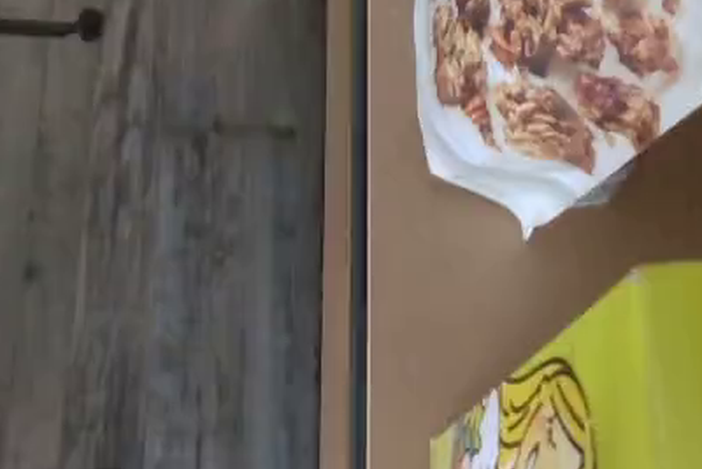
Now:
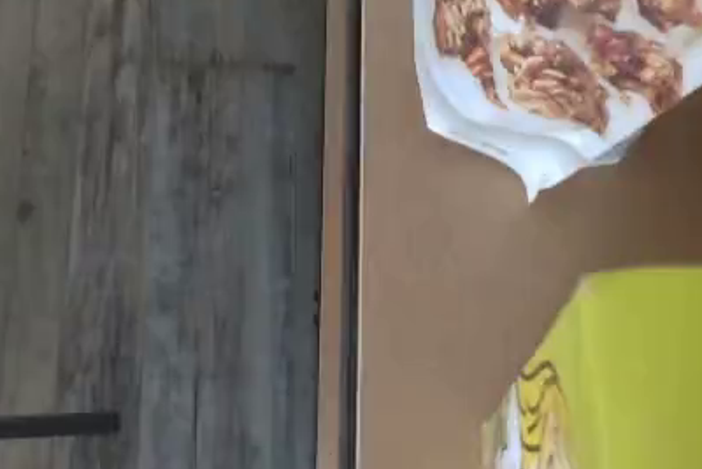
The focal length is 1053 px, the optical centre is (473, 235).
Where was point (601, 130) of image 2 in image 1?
[589, 169]
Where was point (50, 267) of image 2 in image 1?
[55, 328]
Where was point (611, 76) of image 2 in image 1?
[597, 119]
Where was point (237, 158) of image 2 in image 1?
[239, 219]
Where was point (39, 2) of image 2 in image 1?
[46, 71]
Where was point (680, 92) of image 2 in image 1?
[658, 131]
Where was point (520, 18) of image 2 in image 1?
[514, 68]
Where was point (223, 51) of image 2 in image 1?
[226, 117]
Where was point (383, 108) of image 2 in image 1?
[389, 155]
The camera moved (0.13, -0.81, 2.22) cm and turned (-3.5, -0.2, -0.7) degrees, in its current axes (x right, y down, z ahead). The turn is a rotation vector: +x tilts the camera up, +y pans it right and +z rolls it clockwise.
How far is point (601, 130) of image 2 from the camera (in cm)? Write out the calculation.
Match in image 1: (589, 169)
Lens distortion: small
Without the rotation = (589, 169) rotated by (3.5, 0.2, 0.7) degrees = (595, 106)
Parallax in y = 106 − 130 = -24 px
Pixels from centre = 106 − 235 = -129 px
Depth = (focal length × move down − pixels from centre × move ahead) ÷ parallax = (1053 × (-0.81) − (-129) × 2.22) ÷ (-24) = (-852.93 − (-286.38)) ÷ (-24) = -566.55 ÷ (-24) = 23.6 cm
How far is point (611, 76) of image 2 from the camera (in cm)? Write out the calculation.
Match in image 1: (597, 119)
Lens distortion: small
Without the rotation = (597, 119) rotated by (3.5, 0.2, 0.7) degrees = (604, 55)
Parallax in y = 55 − 76 = -21 px
Pixels from centre = 55 − 235 = -180 px
Depth = (focal length × move down − pixels from centre × move ahead) ÷ parallax = (1053 × (-0.81) − (-180) × 2.22) ÷ (-21) = (-852.93 − (-399.6)) ÷ (-21) = -453.33 ÷ (-21) = 21.6 cm
